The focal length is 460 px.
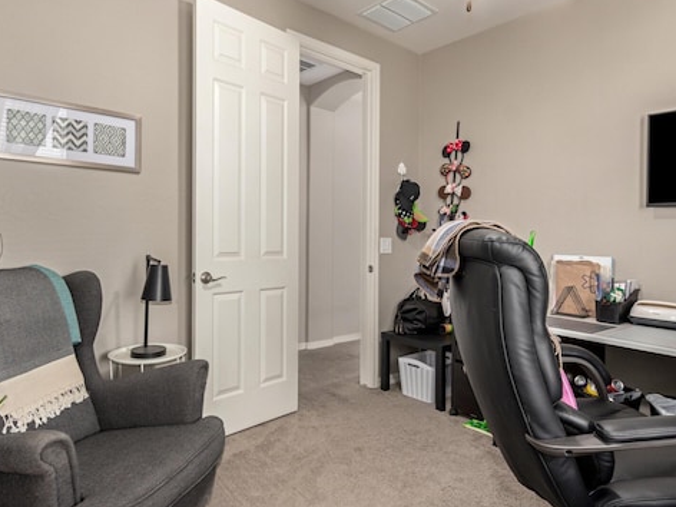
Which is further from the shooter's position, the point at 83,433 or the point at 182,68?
the point at 182,68

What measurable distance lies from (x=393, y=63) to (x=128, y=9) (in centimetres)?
207

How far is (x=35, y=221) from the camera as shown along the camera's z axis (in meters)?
1.98

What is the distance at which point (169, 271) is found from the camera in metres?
2.47

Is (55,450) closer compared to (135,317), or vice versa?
(55,450)

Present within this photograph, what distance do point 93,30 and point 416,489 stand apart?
104 inches

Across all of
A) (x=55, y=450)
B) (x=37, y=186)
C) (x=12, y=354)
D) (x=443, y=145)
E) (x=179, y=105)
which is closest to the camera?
(x=55, y=450)

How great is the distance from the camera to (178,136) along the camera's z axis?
249 centimetres

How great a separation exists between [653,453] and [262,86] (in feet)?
8.14

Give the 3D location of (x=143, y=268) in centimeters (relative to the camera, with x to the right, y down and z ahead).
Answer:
(-102, 8, 236)

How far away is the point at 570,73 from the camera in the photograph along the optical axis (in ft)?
10.0

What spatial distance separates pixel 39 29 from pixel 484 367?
2.29 metres

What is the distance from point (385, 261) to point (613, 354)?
159cm

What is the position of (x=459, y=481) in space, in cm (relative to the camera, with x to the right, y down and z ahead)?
(56, 106, 216)

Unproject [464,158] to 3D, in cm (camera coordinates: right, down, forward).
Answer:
(97, -74, 361)

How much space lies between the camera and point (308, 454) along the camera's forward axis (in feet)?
7.78

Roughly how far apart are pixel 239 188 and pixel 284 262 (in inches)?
22.0

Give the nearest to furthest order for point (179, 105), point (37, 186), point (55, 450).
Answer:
point (55, 450) → point (37, 186) → point (179, 105)

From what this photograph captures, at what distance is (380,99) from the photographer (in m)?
3.55

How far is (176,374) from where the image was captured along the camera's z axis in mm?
1706

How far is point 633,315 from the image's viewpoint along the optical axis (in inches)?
101

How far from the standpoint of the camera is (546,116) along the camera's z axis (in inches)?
125

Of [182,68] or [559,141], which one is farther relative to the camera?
[559,141]
